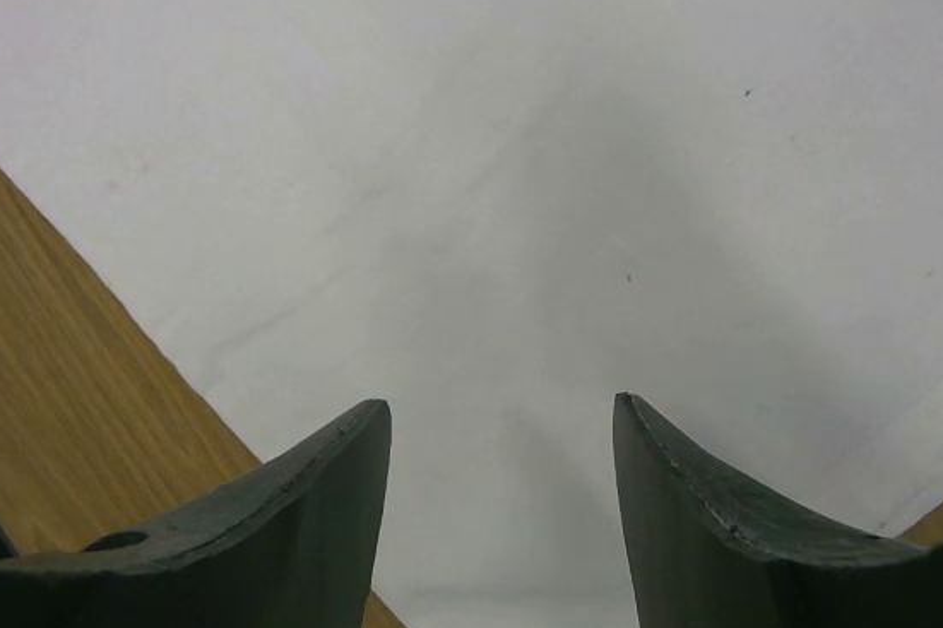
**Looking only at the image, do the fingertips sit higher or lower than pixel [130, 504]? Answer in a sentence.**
In the image, the fingertips appear higher than pixel [130, 504].

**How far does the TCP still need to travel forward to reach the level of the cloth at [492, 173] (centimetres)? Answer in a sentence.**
The remaining forward travel before the fingers are even with the cloth at [492, 173] is 10.2 centimetres.

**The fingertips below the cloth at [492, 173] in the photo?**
Yes.

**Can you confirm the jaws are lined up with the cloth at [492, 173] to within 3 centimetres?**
Yes.

